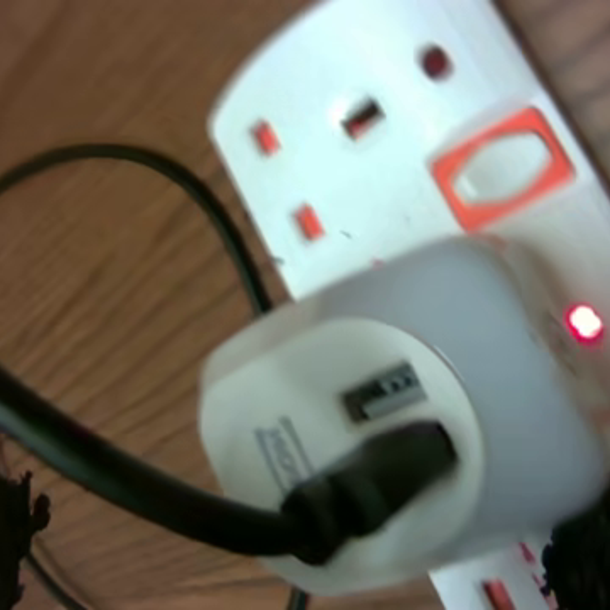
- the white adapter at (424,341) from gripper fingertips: 4 cm
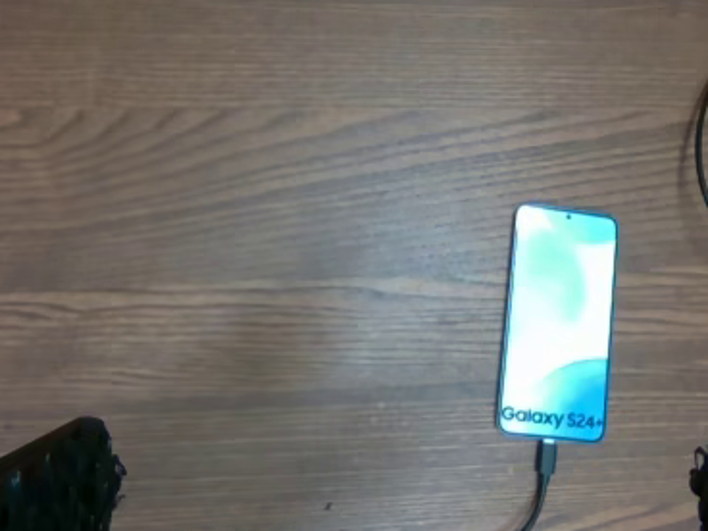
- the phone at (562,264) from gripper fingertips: 36 cm
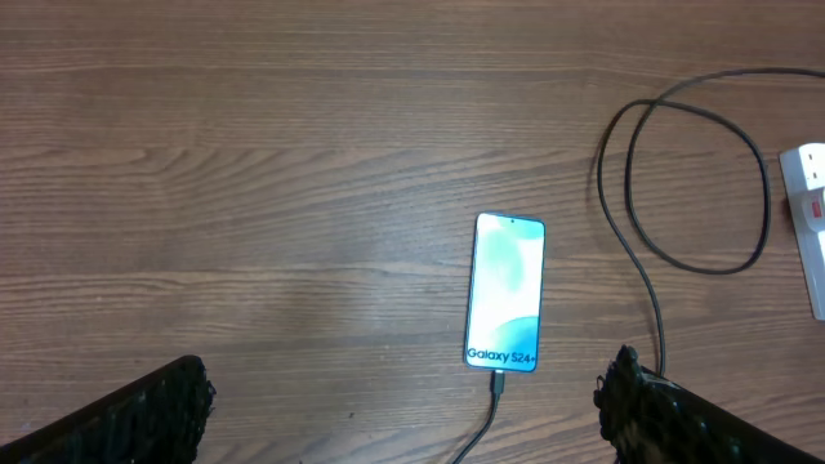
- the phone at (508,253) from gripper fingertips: 36 cm
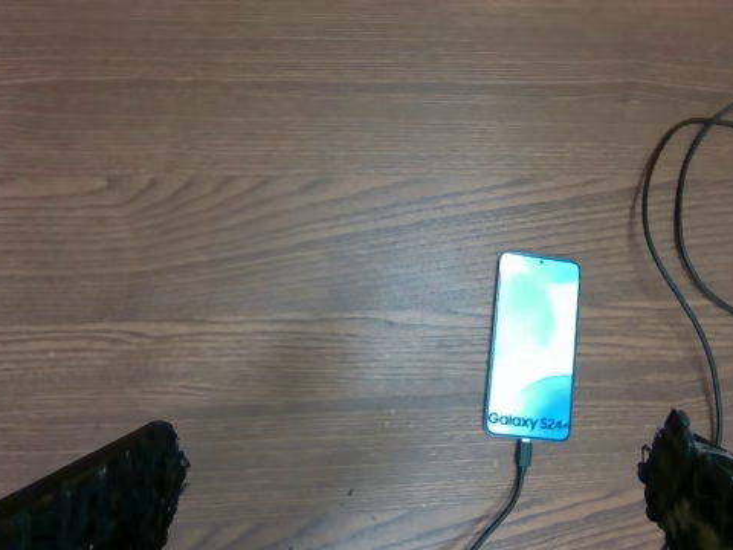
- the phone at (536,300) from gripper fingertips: 36 cm
